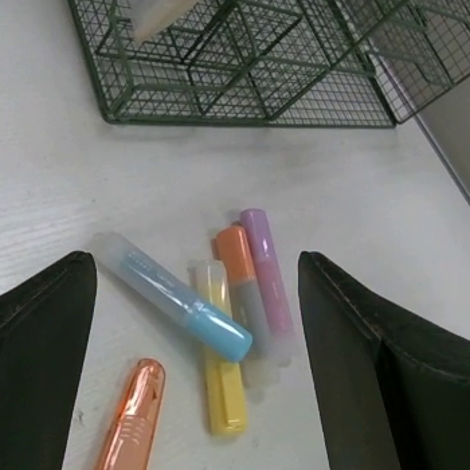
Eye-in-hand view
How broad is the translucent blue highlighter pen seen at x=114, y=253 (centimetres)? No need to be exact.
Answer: About 2cm across.
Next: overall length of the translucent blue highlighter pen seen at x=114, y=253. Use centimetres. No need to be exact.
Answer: Somewhere around 12cm.
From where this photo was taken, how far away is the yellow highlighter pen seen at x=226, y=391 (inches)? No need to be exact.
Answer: Roughly 13in.
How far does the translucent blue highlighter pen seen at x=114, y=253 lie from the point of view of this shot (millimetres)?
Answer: 338mm, roughly.
